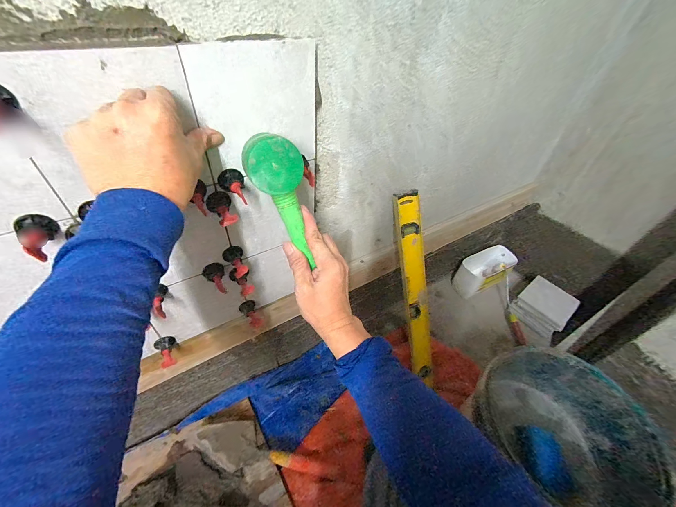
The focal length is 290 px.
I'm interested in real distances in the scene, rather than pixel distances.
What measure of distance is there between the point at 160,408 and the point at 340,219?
618 mm

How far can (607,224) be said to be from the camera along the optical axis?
93.3 cm

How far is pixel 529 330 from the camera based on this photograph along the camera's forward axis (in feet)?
3.490

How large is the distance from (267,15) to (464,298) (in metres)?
1.087

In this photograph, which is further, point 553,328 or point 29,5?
point 553,328

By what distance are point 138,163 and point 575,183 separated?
45.54 inches

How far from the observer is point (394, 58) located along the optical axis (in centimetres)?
42.7

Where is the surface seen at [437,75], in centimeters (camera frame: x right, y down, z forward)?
(16.7, -30.1, 49.1)

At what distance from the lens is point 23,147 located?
0.259m

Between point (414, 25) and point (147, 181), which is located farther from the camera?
point (414, 25)

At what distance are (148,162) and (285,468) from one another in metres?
0.761

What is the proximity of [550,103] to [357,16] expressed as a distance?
35.70 inches

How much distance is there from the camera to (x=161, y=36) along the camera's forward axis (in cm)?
27.5

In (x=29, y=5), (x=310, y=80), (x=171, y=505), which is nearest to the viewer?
(x=29, y=5)

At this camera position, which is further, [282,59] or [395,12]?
[395,12]

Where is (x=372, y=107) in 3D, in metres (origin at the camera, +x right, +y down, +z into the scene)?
(0.054, -0.232, 0.461)

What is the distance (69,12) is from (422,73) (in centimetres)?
43.8

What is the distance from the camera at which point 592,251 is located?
1061 mm

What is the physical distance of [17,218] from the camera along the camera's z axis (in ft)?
0.943

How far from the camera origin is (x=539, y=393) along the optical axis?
0.739 m

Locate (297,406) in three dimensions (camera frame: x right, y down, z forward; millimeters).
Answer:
(-115, 434, 828)

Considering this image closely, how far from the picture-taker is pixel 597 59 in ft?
2.496

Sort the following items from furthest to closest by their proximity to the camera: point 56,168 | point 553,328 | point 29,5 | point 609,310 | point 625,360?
point 553,328, point 609,310, point 625,360, point 56,168, point 29,5
